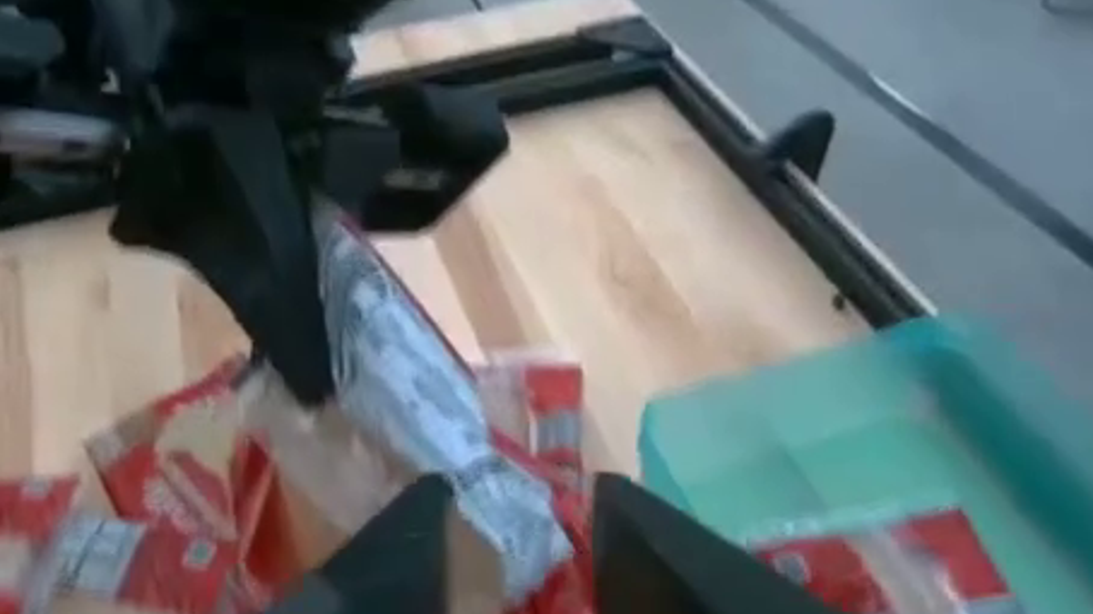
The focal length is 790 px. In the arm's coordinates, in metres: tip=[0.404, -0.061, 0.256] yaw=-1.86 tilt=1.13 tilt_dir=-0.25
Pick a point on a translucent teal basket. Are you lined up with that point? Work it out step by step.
Translucent teal basket: at (911, 420)
Spot straight below the gripper: below the picture
Offset right in the picture ~ 0.218 m
Offset up in the picture ~ 0.213 m
Picture right, in the arm's axes = (cos(yaw), sin(yaw)) = (cos(-1.86), sin(-1.86)) = (-0.285, -0.958)
Picture up, in the arm's axes = (-sin(yaw), cos(yaw)) = (0.958, -0.285)
Move = offset right * picture right + offset up * picture up = 0.218 * (-0.285, -0.958) + 0.213 * (0.958, -0.285) = (0.142, -0.270) m
Target = tip + move = (0.404, -0.061) + (0.142, -0.270) = (0.546, -0.331) m
Distance to move = sqrt(0.142**2 + (-0.270)**2) = 0.305 m
Lined up (within 0.02 m)? 0.305 >= 0.02, so no
